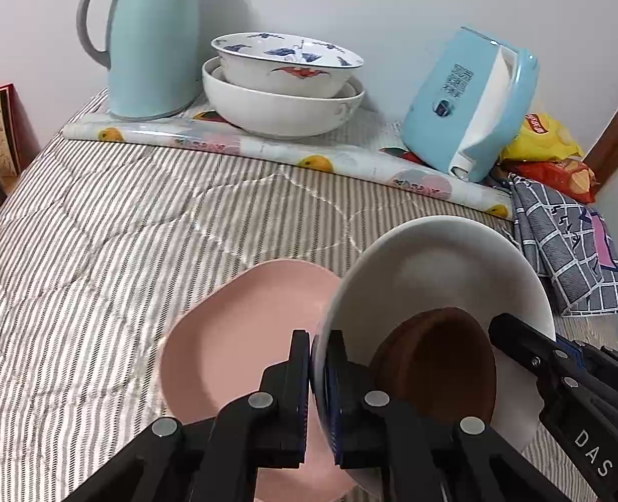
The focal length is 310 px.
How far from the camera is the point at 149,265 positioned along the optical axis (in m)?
0.232

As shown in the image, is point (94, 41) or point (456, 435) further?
point (94, 41)

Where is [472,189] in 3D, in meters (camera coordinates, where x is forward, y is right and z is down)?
(0.342, 0.203, -0.078)

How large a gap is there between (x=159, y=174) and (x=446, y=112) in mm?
338

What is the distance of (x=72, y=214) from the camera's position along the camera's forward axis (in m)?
0.241

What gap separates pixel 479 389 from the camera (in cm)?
11.7

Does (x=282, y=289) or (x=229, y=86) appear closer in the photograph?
(x=282, y=289)

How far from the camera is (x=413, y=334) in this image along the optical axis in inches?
4.19

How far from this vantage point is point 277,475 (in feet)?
0.490

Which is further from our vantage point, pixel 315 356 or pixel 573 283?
pixel 573 283

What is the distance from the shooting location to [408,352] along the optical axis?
10.0 centimetres

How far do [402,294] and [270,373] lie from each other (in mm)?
70

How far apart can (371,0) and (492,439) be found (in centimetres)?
48.0

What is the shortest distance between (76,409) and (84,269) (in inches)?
4.66

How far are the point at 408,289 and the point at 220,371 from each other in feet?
0.417

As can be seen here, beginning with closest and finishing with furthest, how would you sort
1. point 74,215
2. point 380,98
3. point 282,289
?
point 282,289
point 74,215
point 380,98

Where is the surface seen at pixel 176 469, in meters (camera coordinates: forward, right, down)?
(0.054, -0.031, 0.050)

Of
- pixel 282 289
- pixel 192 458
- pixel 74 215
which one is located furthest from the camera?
pixel 74 215

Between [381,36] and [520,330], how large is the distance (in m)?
0.429

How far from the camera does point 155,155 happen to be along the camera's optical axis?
30.5 cm

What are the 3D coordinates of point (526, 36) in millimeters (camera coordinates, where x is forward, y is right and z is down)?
(315, 348, -352)

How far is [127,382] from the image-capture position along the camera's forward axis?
0.576 ft

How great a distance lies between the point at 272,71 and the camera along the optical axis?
10.26 inches
